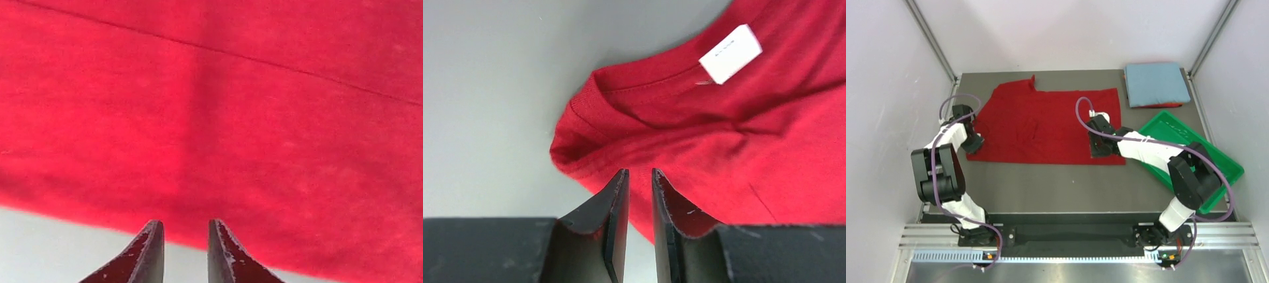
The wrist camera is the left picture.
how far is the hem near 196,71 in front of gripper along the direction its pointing Around 5.8 cm.
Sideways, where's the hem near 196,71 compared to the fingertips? 0.4 cm right.
